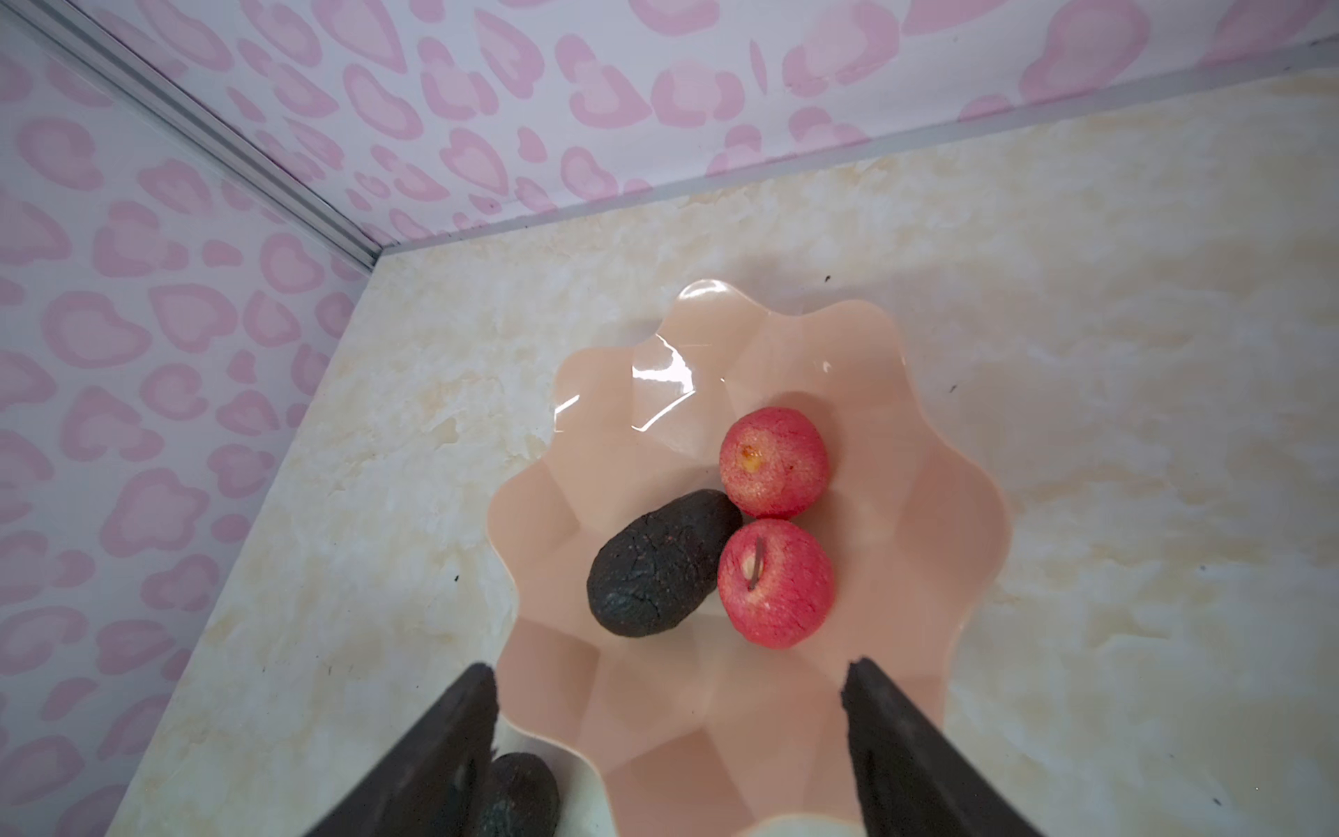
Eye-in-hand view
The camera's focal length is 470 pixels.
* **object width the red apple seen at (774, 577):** 50 mm.
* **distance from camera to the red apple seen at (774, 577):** 202 mm.
